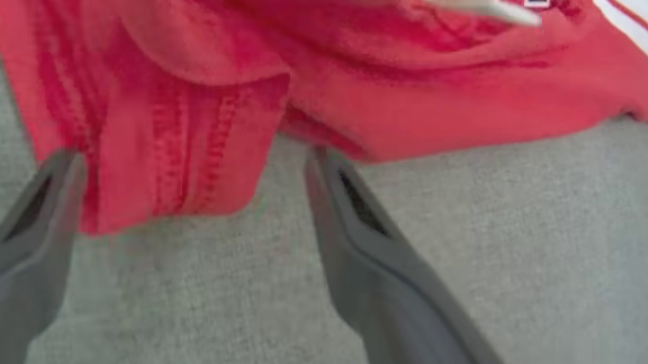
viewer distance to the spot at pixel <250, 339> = 6 inches
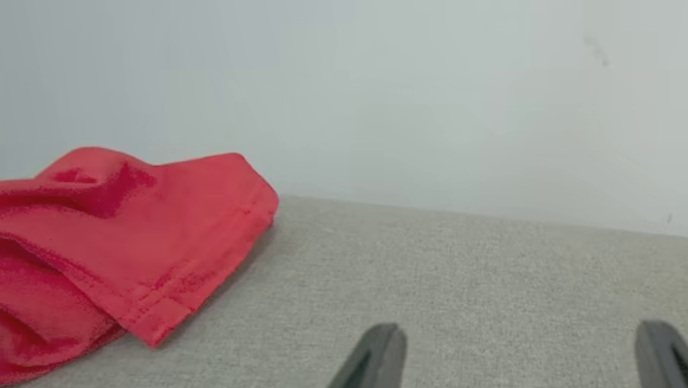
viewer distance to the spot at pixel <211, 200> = 13 inches
